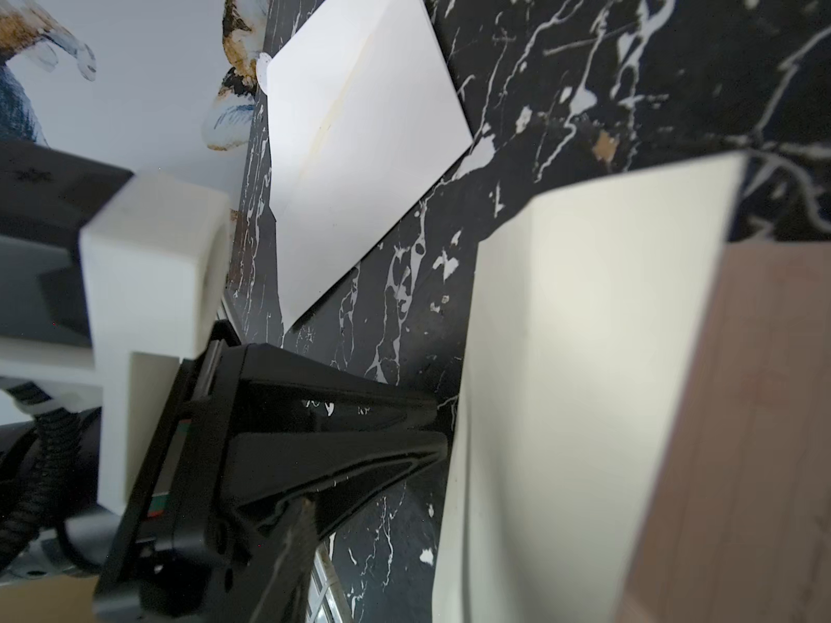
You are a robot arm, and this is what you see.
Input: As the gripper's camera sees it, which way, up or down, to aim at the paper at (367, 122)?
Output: up
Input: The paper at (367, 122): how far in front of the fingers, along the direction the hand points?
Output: 17.3 centimetres
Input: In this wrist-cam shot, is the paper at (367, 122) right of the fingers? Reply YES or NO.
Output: NO
